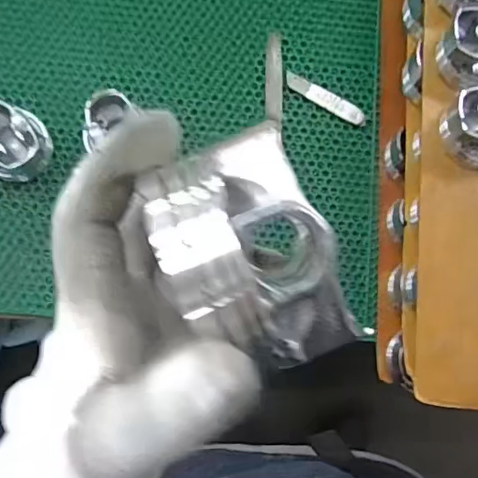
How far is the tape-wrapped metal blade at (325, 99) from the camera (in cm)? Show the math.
Edges: (285, 76), (366, 123)
Actual size ≈ 11.6 cm
Apparent size = √((366 − 285)² + (123 − 76)²) = 94 px
Focal length ≈ 530 px
Distance from the camera = focal length × actual size / apparent size = 530 × 11.6 / 94 = 65.4 cm
